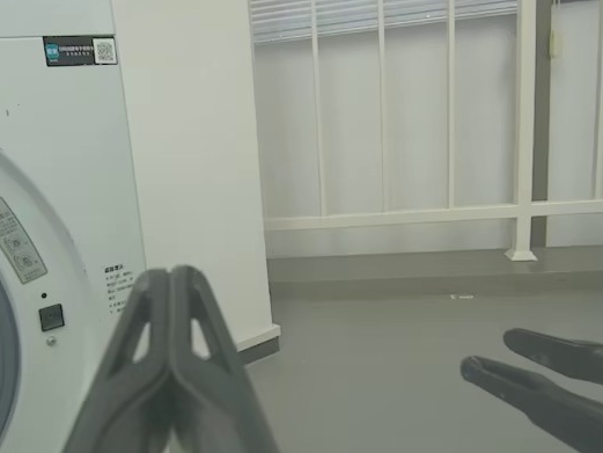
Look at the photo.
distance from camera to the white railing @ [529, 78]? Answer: 1.94 metres
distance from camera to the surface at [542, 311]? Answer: 1.71 metres
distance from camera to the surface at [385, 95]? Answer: 2.03 metres
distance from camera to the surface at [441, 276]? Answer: 1.99 metres
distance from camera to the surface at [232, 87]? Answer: 1.32 metres
